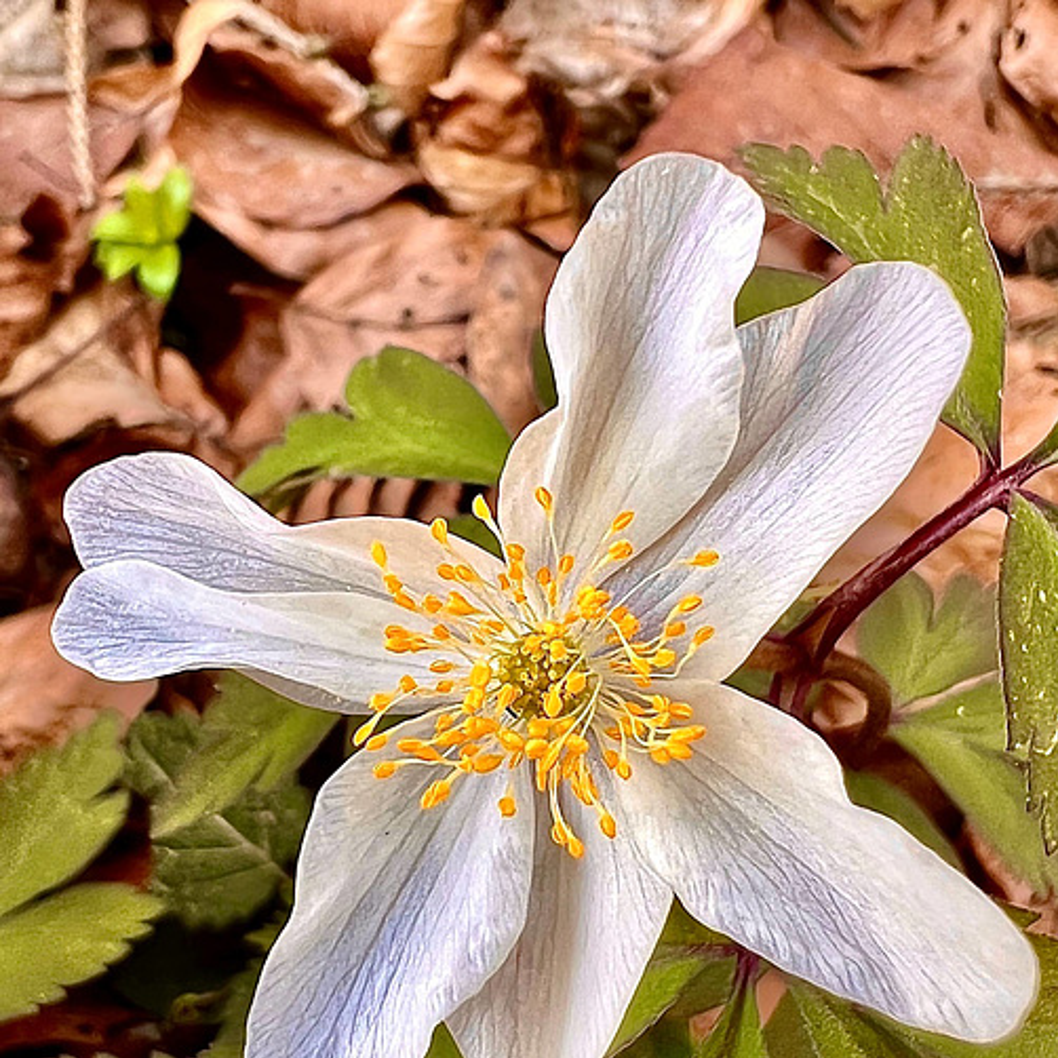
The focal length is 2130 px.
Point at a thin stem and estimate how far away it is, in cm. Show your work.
Pixel: (900, 561)
Edges: (789, 643), (1025, 460)
Span in pixels = √((1025 − 789)² + (643 − 460)²) = 299 px
Actual span ≈ 1.1 cm
Depth = focal length × actual span ÷ span in pixels = 2130 × 1.1 ÷ 299 = 7.8 cm
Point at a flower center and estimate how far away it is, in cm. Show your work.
Pixel: (536, 677)
Edges: (376, 694), (671, 677)
Span in pixels = √((671 − 376)² + (694 − 677)²) = 295 px
Actual span ≈ 1.0 cm
Depth = focal length × actual span ÷ span in pixels = 2130 × 1.0 ÷ 295 = 7.2 cm
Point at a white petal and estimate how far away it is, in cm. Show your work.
Pixel: (239, 534)
Edges: (66, 500), (492, 567)
Span in pixels = √((492 − 66)² + (567 − 500)²) = 431 px
Actual span ≈ 1.5 cm
Depth = focal length × actual span ÷ span in pixels = 2130 × 1.5 ÷ 431 = 7.4 cm
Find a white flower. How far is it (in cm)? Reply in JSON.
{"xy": [570, 688], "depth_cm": 7.3}
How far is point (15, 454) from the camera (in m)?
0.115
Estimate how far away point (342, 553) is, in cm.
7.5
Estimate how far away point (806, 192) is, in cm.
8.3
